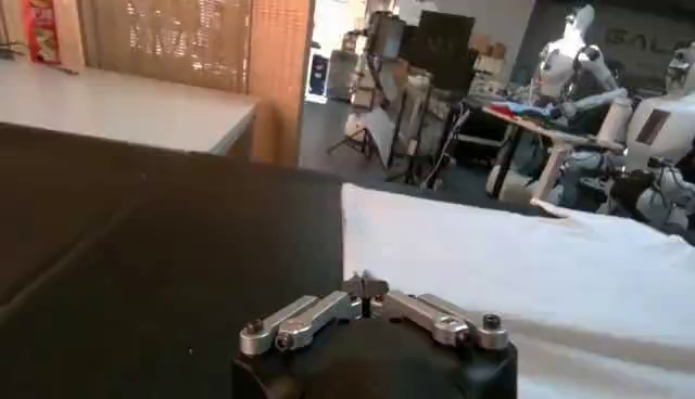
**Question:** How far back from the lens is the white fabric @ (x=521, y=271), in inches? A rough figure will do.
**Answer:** I'd estimate 16 in.

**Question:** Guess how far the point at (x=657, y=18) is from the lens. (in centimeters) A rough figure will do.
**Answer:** It's 572 cm away.

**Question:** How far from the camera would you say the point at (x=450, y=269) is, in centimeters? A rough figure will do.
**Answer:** I'd say 39 cm.

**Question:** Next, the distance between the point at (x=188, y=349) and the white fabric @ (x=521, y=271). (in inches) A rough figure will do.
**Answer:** Looks like 14 in.

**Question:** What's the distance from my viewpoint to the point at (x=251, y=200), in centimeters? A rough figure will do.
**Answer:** It's about 46 cm away.

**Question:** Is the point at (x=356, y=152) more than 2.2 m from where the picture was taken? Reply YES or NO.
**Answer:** YES

